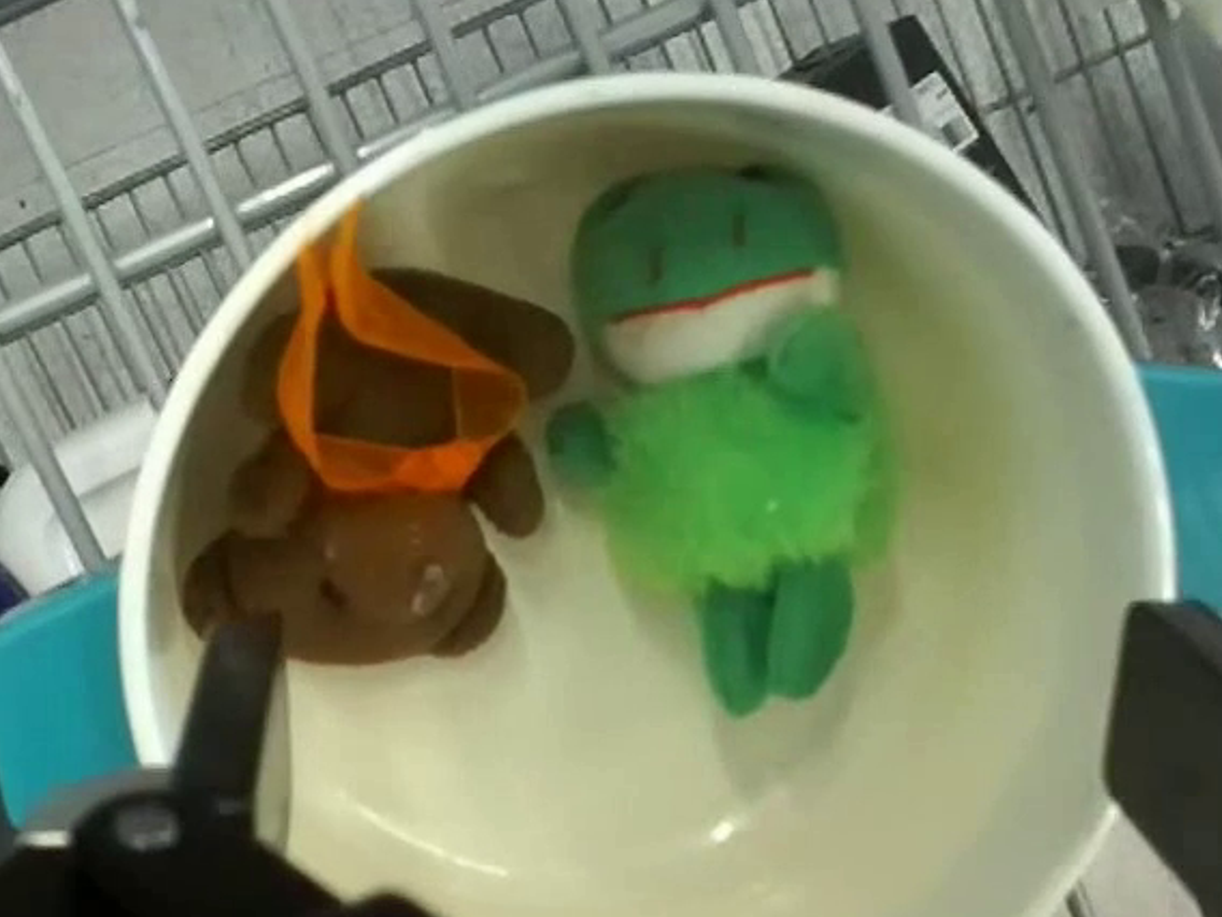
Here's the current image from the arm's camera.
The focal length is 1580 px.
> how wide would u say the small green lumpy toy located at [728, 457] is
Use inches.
1.7 in, roughly.
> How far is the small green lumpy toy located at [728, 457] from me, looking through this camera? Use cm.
It's 20.4 cm away.
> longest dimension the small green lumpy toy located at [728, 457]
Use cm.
It's 7.2 cm long.
